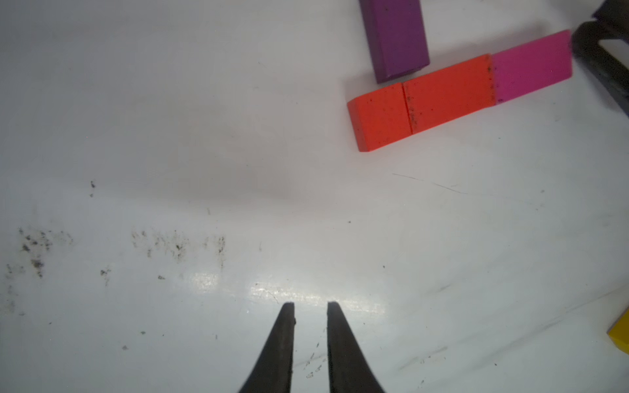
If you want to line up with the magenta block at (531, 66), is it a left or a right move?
For the magenta block at (531, 66), it's right.
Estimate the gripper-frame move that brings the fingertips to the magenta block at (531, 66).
It's 135 mm to the right, 91 mm up and 90 mm forward in the gripper's frame.
